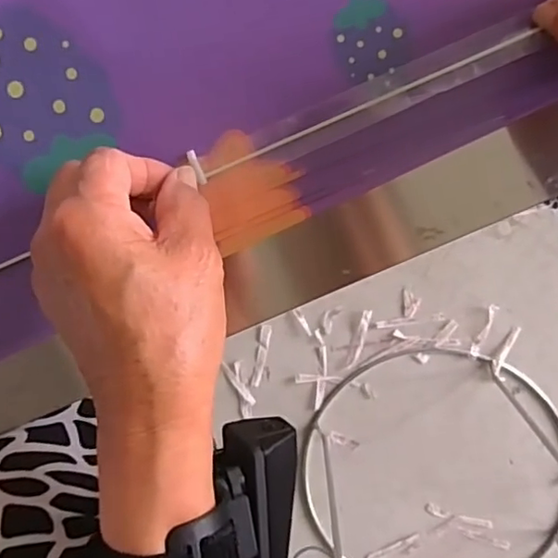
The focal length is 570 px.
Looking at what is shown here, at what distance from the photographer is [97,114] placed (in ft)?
0.871

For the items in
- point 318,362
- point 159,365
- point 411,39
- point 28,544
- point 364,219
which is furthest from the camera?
point 318,362

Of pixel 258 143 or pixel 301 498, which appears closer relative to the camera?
pixel 258 143

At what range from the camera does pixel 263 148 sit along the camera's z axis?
26.5 cm

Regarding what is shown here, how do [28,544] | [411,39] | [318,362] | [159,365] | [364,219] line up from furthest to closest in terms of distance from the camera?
1. [318,362]
2. [364,219]
3. [28,544]
4. [411,39]
5. [159,365]

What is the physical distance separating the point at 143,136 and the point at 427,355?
1.926 ft

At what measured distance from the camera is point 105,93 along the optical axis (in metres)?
0.264

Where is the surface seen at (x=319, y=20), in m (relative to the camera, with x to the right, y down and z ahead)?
(0.019, -0.119, 0.252)

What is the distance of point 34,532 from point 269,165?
20.7 centimetres

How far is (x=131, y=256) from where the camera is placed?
203 mm

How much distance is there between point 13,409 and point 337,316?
443 millimetres

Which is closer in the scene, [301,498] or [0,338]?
[0,338]

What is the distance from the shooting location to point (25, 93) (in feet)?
0.869

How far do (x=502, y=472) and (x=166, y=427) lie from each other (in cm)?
69.8

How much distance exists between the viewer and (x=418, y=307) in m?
0.748

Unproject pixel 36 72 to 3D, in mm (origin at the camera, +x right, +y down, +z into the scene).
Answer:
(-118, -100, 263)

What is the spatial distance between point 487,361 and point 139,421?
25.09 inches

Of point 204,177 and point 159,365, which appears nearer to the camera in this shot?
point 159,365

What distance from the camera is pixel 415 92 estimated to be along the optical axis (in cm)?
25.6

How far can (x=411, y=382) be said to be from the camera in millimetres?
778

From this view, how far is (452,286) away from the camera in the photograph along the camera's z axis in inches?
29.10

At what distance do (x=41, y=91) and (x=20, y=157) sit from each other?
0.034 meters

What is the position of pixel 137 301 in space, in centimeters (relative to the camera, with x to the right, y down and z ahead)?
(-5.0, 0.7, 20.2)
